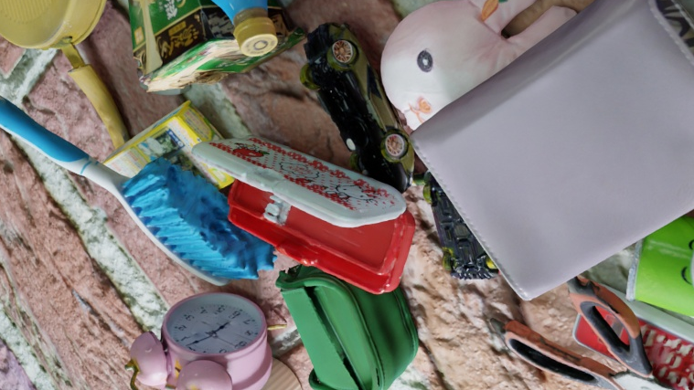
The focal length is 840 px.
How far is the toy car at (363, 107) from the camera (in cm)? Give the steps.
Edge pixels: (311, 31), (403, 192)
Real size ≈ 15.6 cm
Size in pixels = √((403 − 311)² + (192 − 31)²) = 185 px
Distance = focal length × real size ÷ size in pixels = 840 × 15.6 ÷ 185 = 70.8 cm
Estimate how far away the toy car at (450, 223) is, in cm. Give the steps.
Edge pixels: (424, 175), (494, 277)
Real size ≈ 10.2 cm
Size in pixels = √((494 − 424)² + (277 − 175)²) = 124 px
Distance = focal length × real size ÷ size in pixels = 840 × 10.2 ÷ 124 = 69.1 cm
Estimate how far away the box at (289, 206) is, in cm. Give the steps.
Edge pixels: (192, 155), (410, 248)
Real size ≈ 20.2 cm
Size in pixels = √((410 − 192)² + (248 − 155)²) = 237 px
Distance = focal length × real size ÷ size in pixels = 840 × 20.2 ÷ 237 = 71.6 cm
